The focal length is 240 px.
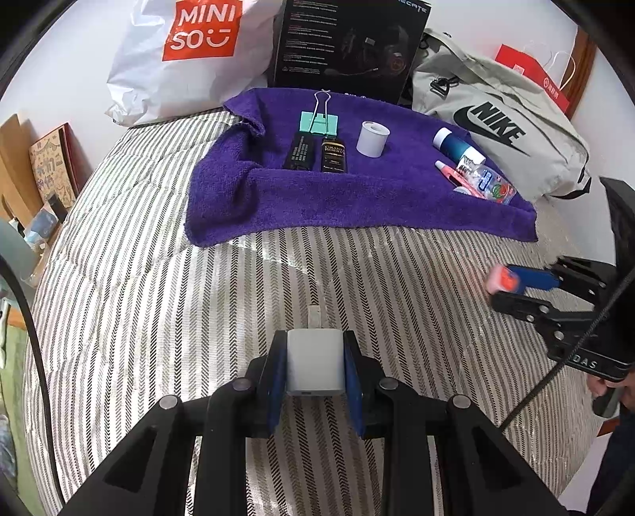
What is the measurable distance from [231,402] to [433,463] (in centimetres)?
12.4

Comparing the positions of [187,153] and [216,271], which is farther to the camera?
[187,153]

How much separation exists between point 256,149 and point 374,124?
0.129 metres

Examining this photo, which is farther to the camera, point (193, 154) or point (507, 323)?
point (193, 154)

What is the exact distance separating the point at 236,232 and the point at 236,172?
1.64 inches

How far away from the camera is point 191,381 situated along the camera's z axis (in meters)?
0.106

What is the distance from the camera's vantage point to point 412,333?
0.459 ft

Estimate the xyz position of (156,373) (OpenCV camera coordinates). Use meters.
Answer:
(-0.085, 0.053, 0.104)

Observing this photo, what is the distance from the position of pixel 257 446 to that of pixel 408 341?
103 mm

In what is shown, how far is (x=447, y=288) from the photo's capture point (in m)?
0.162

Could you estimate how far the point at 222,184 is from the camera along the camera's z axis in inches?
4.93

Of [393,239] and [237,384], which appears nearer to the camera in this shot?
[237,384]

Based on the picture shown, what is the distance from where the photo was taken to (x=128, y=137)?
0.718ft

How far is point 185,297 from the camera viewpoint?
0.129 metres

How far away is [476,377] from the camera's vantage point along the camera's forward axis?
12.7 cm

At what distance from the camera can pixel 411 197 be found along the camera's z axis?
0.161 m

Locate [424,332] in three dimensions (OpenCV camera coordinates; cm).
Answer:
(7.0, 3.6, 14.1)

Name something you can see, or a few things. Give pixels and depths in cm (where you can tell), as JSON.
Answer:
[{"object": "black headset box", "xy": [345, 43]}, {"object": "Miniso bag", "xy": [190, 52]}, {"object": "purple towel", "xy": [357, 198], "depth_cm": 15.7}, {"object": "striped bedspread", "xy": [158, 298], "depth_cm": 12.6}, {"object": "grey Nike bag", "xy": [500, 131], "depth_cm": 24.9}, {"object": "teal binder clip", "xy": [318, 120], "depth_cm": 22.9}]
